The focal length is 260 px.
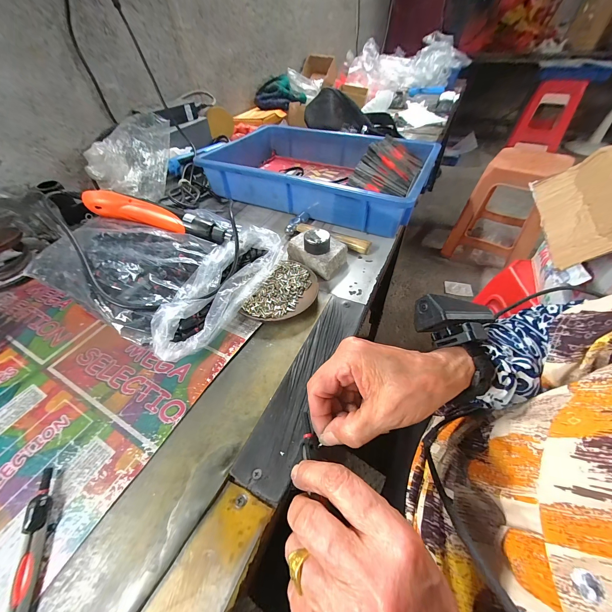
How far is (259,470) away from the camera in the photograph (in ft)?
0.703

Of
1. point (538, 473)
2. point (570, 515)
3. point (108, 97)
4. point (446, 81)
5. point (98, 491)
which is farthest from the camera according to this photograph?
point (446, 81)

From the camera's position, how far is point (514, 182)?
3.795 feet

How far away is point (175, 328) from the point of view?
30.4 centimetres

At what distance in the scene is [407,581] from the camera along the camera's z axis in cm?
11.8

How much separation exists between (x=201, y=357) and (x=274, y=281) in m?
0.131

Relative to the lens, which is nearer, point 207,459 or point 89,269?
point 207,459

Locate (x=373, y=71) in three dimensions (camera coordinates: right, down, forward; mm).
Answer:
(306, -1058, 1186)

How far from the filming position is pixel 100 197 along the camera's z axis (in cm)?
37.9

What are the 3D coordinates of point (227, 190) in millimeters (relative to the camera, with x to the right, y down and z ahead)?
(-164, -240, 545)

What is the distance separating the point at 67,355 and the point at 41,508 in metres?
0.162

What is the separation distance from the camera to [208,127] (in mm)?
679

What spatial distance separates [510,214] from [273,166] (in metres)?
1.941

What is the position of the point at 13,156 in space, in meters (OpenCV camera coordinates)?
(-0.495, -0.253, 0.444)

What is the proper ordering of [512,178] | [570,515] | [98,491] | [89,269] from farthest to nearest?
1. [512,178]
2. [89,269]
3. [98,491]
4. [570,515]

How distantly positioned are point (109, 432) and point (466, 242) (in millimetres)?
1537

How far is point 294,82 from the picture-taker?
1.017 m

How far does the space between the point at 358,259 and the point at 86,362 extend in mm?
383

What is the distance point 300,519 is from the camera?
0.143 m

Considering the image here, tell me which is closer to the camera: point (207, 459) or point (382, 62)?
point (207, 459)

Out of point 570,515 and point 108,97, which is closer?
point 570,515

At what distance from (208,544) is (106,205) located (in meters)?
0.430

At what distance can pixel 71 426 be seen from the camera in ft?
0.828
